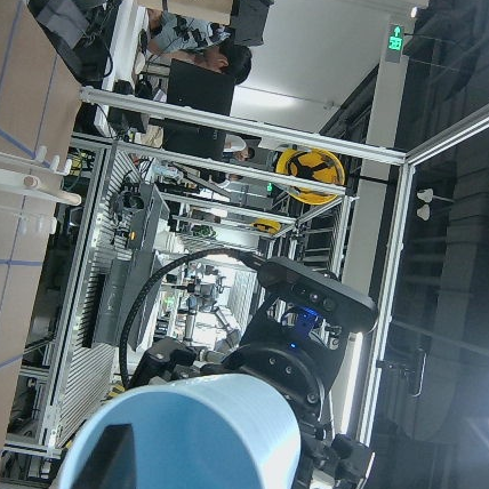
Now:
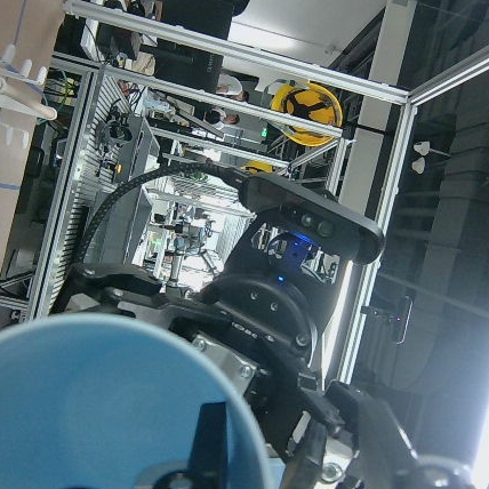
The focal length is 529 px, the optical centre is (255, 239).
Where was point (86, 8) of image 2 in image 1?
[100, 95]
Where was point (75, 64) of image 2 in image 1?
[90, 142]
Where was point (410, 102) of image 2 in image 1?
[408, 162]
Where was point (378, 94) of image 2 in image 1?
[377, 156]
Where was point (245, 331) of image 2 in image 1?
hidden
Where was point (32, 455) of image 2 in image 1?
out of view
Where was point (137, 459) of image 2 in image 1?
out of view
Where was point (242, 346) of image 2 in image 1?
hidden
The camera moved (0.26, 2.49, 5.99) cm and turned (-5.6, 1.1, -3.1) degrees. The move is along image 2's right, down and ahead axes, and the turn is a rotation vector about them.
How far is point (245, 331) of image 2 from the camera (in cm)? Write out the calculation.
Match in image 1: hidden, so can't triangulate
Estimated depth ≈ 24.4 cm
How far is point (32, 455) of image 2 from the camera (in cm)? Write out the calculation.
Match in image 1: out of view, so can't triangulate
Estimated depth ≈ 17.2 cm
